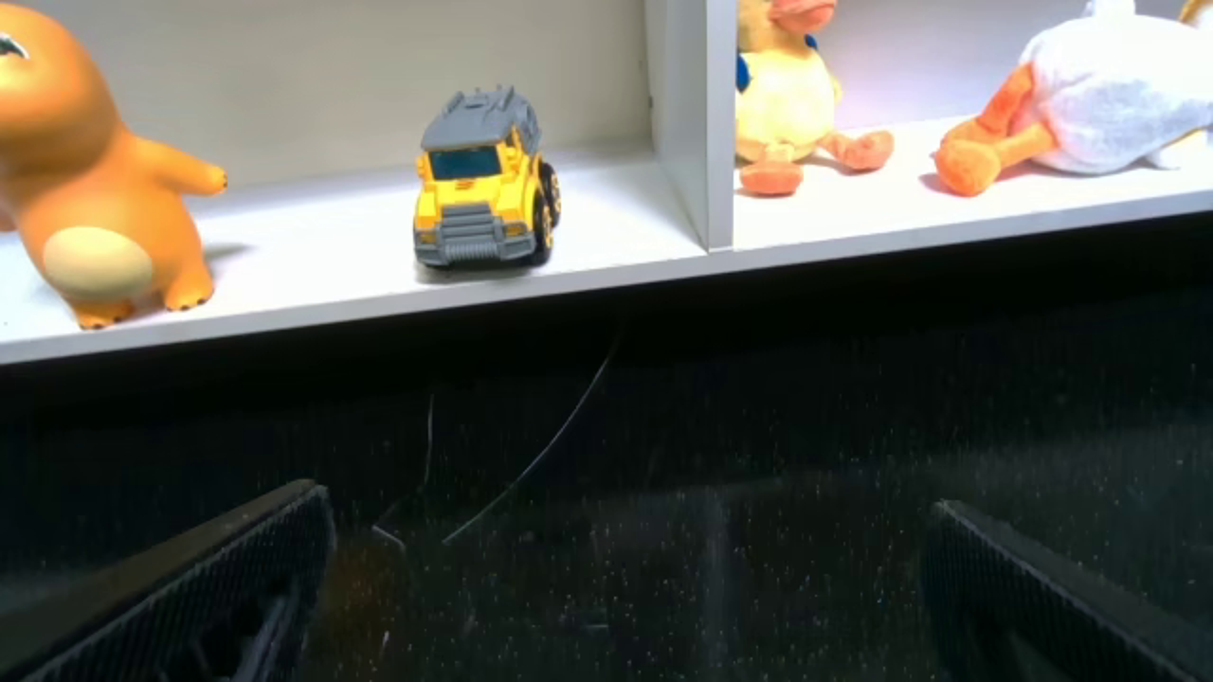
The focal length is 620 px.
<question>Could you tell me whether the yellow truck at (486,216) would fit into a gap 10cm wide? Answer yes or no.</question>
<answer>Yes.</answer>
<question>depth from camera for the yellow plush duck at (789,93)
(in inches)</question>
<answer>Estimated at 13.4in.</answer>
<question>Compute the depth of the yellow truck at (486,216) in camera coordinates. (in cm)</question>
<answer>Roughly 27.7cm.</answer>
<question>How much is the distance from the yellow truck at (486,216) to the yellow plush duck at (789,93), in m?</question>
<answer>Somewhere around 0.188m.</answer>
